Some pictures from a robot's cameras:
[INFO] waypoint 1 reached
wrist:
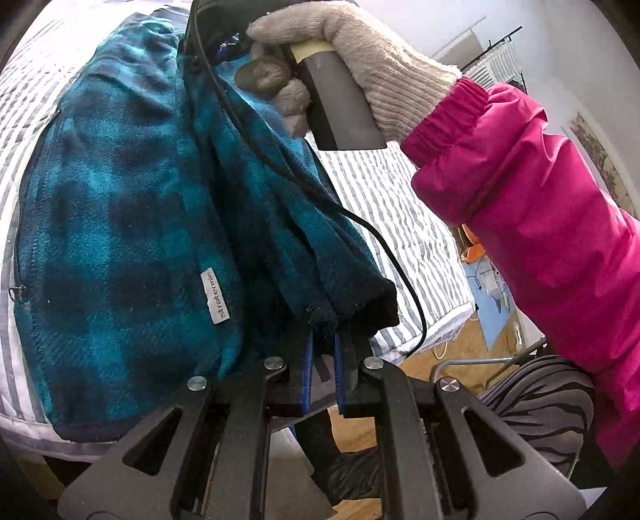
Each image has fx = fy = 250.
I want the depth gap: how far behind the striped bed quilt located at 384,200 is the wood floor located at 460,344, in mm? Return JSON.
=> {"value_mm": 716}
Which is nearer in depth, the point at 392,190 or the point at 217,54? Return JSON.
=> {"value": "point at 217,54"}
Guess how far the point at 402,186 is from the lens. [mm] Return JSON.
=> {"value_mm": 444}
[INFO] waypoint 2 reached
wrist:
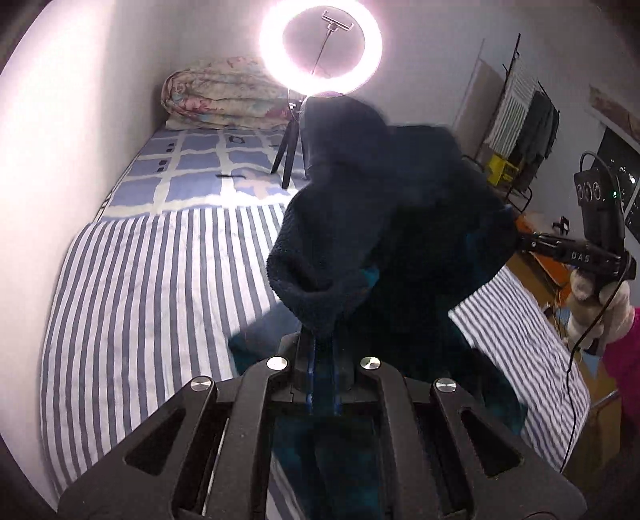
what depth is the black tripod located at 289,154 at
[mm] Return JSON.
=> {"value_mm": 519}
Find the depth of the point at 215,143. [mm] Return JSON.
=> {"value_mm": 693}
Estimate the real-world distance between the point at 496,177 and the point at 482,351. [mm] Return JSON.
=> {"value_mm": 2241}
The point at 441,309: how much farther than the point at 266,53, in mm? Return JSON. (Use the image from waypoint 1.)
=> {"value_mm": 263}
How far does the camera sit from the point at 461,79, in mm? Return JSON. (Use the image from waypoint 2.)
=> {"value_mm": 1451}
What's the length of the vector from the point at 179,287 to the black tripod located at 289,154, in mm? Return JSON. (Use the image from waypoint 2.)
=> {"value_mm": 376}
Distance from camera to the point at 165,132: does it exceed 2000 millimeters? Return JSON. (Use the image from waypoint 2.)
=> {"value": false}
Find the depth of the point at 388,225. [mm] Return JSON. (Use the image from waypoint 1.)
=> {"value_mm": 362}
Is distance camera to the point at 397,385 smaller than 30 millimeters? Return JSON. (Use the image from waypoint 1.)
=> {"value": false}
